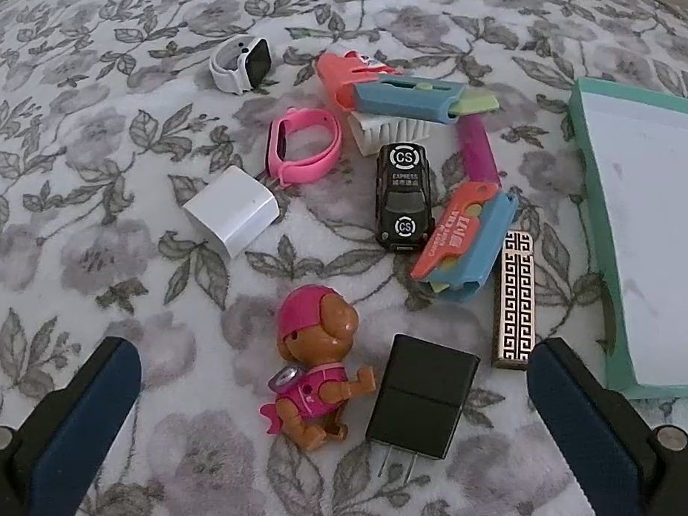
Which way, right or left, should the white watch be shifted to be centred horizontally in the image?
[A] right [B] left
A
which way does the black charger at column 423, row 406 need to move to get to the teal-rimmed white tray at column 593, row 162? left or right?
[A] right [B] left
A
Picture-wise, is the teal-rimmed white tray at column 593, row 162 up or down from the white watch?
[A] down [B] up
A
